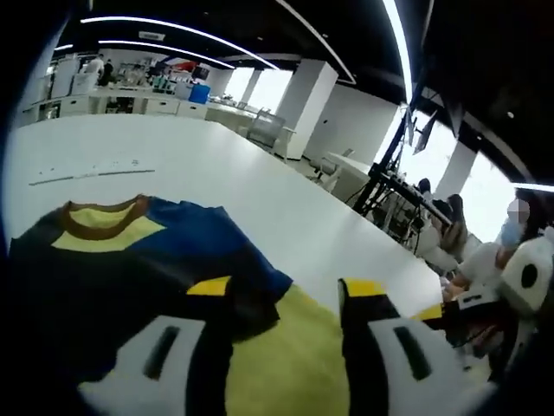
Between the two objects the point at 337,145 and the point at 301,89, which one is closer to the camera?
the point at 301,89

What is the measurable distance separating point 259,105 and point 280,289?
560.8 centimetres

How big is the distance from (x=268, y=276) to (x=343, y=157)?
2.25 metres

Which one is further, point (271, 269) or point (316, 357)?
point (271, 269)

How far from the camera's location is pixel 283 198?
1.232ft

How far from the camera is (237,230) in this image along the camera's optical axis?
8.69 inches

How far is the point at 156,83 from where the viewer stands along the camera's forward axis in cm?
335.4

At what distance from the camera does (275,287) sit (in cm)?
16.9

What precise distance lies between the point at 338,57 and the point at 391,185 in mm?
3807

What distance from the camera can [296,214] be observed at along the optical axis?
339mm

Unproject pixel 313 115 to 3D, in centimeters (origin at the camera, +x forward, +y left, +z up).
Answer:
(391.4, -68.2, 207.4)

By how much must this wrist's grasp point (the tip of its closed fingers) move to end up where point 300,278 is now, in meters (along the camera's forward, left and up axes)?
(0.078, -0.021, -0.037)

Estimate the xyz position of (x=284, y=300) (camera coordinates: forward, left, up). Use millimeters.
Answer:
(162, 0, -94)

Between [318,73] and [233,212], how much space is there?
423.3 cm

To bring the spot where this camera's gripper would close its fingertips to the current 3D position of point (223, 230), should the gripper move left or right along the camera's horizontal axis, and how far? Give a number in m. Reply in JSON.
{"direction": "left", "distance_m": 0.072}

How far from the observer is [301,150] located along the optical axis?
4374 millimetres

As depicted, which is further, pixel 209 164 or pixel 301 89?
pixel 301 89

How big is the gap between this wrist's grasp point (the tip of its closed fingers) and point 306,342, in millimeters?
77

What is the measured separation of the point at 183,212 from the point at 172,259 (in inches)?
3.26

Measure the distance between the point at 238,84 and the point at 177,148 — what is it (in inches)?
250.26

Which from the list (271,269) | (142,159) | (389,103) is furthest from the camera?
(389,103)

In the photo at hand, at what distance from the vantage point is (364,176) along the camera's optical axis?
5.666 feet

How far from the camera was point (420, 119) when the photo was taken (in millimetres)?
3101

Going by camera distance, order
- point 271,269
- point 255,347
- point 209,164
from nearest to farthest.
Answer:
point 255,347
point 271,269
point 209,164

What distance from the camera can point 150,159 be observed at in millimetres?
289

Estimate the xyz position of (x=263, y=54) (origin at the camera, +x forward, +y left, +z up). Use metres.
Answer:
(4.003, 0.619, 4.381)

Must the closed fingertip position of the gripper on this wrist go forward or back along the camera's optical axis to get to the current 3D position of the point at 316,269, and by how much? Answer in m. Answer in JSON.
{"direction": "forward", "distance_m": 0.103}
